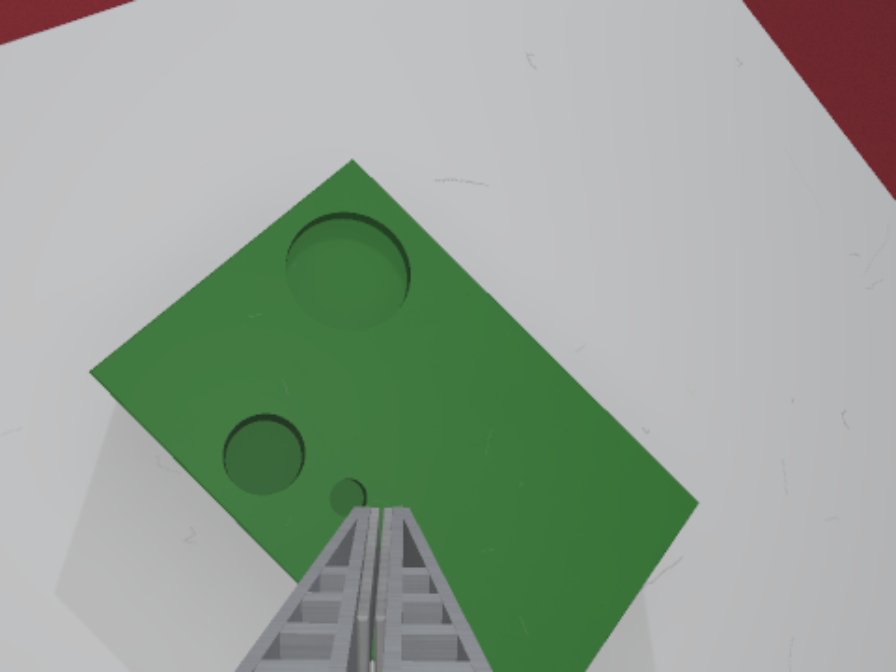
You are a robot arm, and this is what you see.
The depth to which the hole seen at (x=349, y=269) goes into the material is 0.5 cm.
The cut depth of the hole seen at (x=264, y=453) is 1.4 cm.
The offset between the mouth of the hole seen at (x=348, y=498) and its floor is 0.6 cm.
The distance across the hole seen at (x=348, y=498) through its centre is 1.0 cm.
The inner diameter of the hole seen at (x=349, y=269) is 3.6 cm.
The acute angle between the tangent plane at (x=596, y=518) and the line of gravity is 90°.
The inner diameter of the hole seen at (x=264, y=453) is 2.0 cm.
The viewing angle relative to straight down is 23°.
